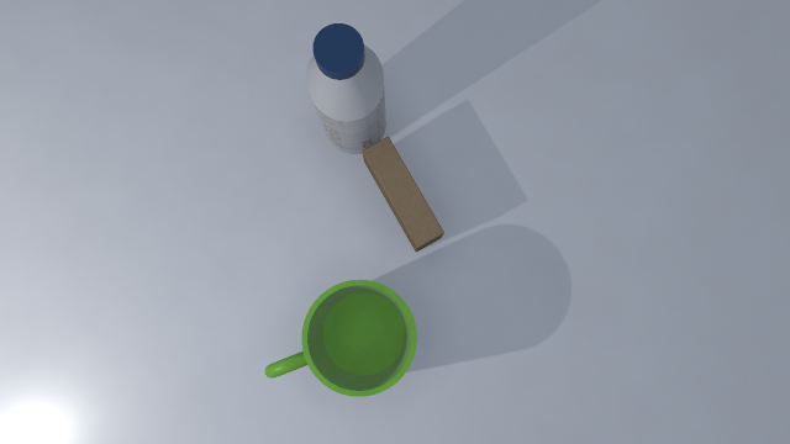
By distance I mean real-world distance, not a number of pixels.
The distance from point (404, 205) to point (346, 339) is 4.6 inches.
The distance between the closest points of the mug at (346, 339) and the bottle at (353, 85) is 4.2 inches.
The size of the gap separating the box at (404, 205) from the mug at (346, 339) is 1.5 inches.
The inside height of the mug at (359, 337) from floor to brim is 2.5 inches.
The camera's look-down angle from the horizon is 82 deg.
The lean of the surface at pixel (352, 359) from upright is 90 deg.
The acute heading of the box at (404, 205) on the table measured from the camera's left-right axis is 61 deg.
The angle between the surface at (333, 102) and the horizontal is 68 deg.
